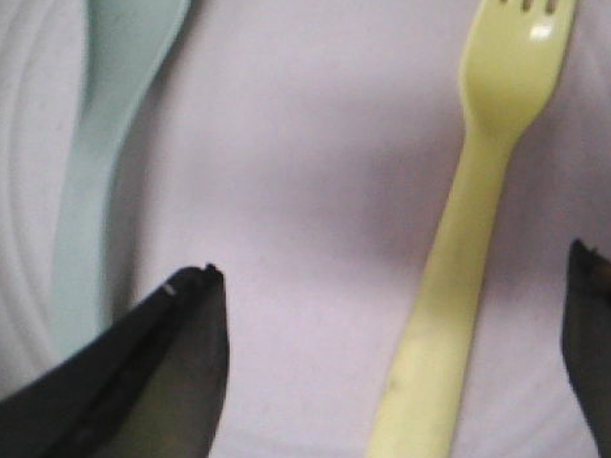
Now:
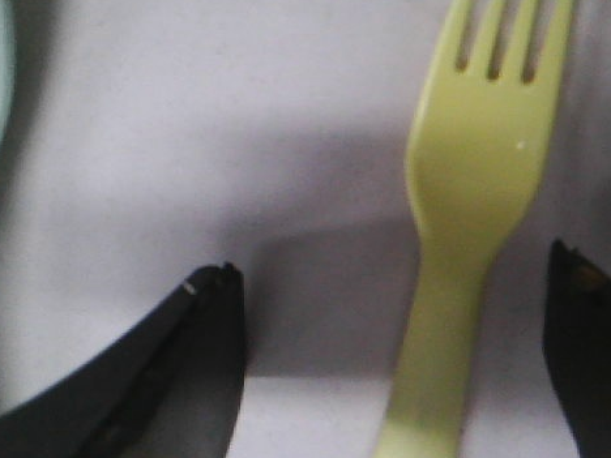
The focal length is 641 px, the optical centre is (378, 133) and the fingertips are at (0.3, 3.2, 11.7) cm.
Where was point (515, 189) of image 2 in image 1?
[537, 88]
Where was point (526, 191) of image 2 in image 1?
[545, 90]
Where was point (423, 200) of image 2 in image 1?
[470, 92]
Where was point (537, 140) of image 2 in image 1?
[555, 54]
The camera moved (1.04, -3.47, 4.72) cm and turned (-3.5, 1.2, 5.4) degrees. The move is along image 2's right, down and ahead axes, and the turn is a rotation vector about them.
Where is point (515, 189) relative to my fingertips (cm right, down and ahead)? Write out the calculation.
Match in image 1: (537, 88)
Lens distortion: small
With the camera's turn undone = (537, 88) rotated by (3.5, -1.2, -5.4) degrees = (517, 35)
Parallax in y = 35 − 189 = -154 px
Pixels from centre = 35 − 133 = -98 px
Depth = (focal length × move down − pixels from centre × move ahead) ÷ parallax = (641 × (-3.47) − (-98) × 4.72) ÷ (-154) = (-2224.27 − (-462.56)) ÷ (-154) = -1761.71 ÷ (-154) = 11.4 cm
Right of the camera = (x − centre x) × depth ÷ focal length = (515 − 378) × 11.4 ÷ 641 = 2.4 cm
Down from the camera = (y − centre y) × depth ÷ focal length = (189 − 133) × 11.4 ÷ 641 = 1.0 cm
Offset = (right, down, depth) − fingertips = (2.4, 1.0, 11.4) − (0.3, 3.2, 11.7) = (2.1, -2.2, -0.3) cm
Between the fingers? no
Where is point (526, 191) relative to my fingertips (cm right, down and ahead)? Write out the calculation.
Match in image 1: (545, 90)
Lens distortion: small
With the camera's turn undone = (545, 90) rotated by (3.5, -1.2, -5.4) degrees = (525, 36)
Parallax in y = 36 − 191 = -155 px
Pixels from centre = 36 − 133 = -97 px
Depth = (focal length × move down − pixels from centre × move ahead) ÷ parallax = (641 × (-3.47) − (-97) × 4.72) ÷ (-155) = (-2224.27 − (-457.84)) ÷ (-155) = -1766.43 ÷ (-155) = 11.4 cm
Right of the camera = (x − centre x) × depth ÷ focal length = (526 − 378) × 11.4 ÷ 641 = 2.6 cm
Down from the camera = (y − centre y) × depth ÷ focal length = (191 − 133) × 11.4 ÷ 641 = 1.0 cm
Offset = (right, down, depth) − fingertips = (2.6, 1.0, 11.4) − (0.3, 3.2, 11.7) = (2.3, -2.2, -0.3) cm
Between the fingers? no
